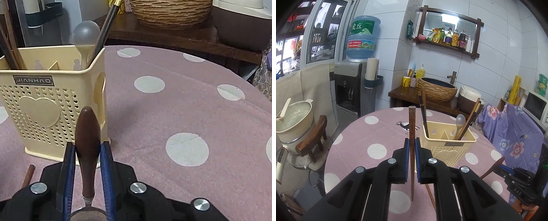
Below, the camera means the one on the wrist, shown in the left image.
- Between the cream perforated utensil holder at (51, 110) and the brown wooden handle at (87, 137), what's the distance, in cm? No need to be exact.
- about 13 cm
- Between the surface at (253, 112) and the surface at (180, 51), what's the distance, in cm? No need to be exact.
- about 44 cm
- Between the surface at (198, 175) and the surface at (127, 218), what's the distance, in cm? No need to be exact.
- about 23 cm
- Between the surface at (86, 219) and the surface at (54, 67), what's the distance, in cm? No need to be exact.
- about 20 cm
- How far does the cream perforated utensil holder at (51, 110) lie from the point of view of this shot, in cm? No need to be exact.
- about 22 cm
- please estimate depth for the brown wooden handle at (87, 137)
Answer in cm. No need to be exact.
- about 12 cm
